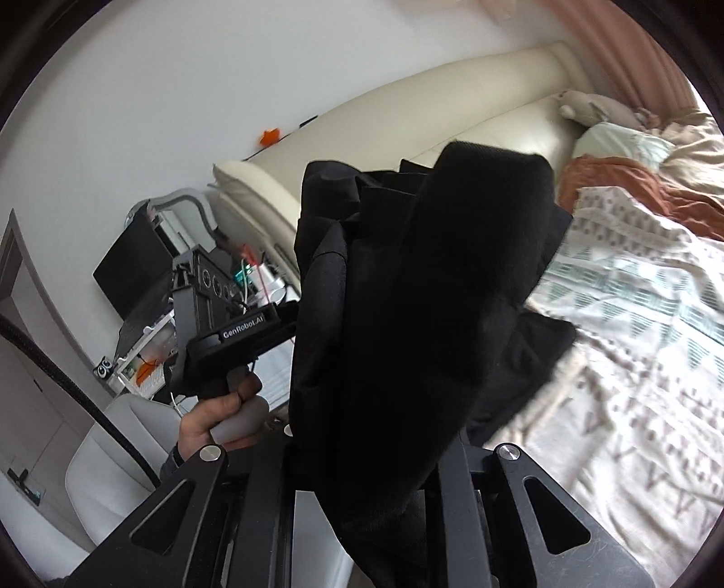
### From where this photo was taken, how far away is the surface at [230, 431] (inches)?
7.3 in, roughly.

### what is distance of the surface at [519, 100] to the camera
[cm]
The surface at [519, 100] sits about 75.7 cm away.

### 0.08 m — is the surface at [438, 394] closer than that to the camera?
yep

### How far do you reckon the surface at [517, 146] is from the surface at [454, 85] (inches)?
Roughly 11.6 in.

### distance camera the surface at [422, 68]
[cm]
The surface at [422, 68] sits about 75.9 cm away.

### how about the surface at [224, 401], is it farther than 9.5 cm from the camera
yep

